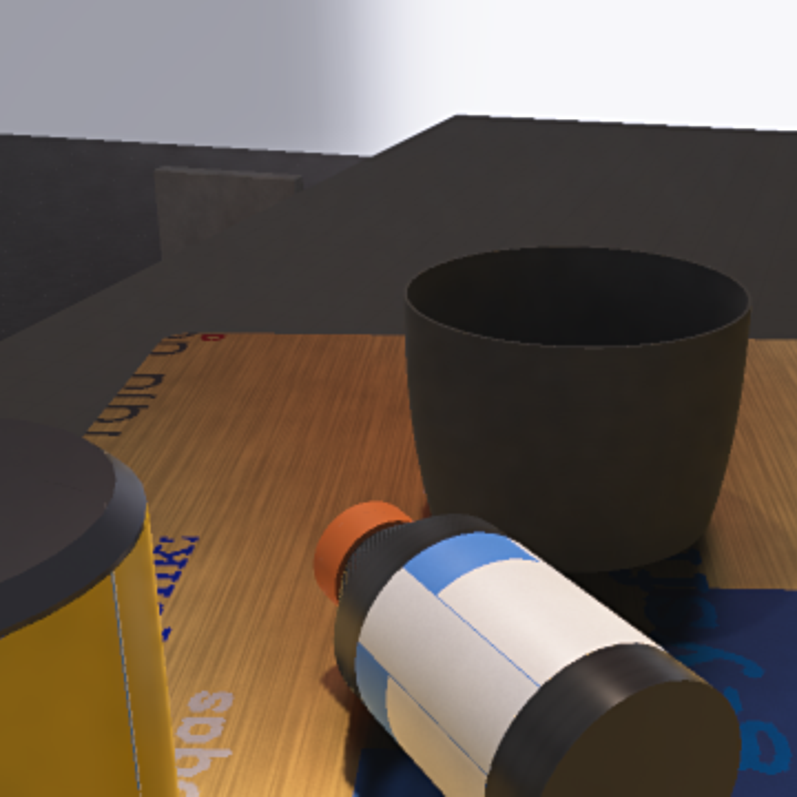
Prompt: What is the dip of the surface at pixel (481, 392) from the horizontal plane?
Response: Roughly 89°

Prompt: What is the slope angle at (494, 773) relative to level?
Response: Roughly 72°

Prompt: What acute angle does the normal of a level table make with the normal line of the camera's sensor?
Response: Roughly 68°

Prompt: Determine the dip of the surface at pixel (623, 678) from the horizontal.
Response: Roughly 3°

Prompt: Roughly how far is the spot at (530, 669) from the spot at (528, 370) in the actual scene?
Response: Roughly 12.2 centimetres

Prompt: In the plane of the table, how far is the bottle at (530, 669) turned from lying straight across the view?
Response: Roughly 61°

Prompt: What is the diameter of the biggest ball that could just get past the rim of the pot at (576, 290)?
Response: Roughly 10.7 centimetres

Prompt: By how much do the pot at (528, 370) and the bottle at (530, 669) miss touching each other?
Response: Roughly 3.7 centimetres

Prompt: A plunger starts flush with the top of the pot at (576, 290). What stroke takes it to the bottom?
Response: Roughly 7.3 centimetres

